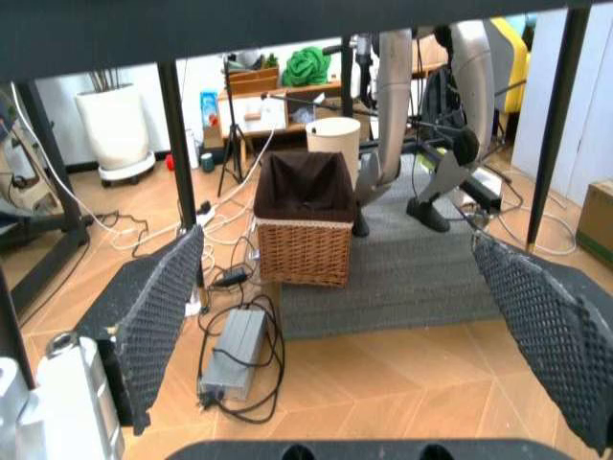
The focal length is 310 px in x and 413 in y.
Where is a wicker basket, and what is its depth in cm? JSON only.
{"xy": [303, 251], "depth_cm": 101.2}
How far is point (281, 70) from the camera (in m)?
2.411
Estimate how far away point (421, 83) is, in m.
2.408
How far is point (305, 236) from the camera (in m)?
0.989
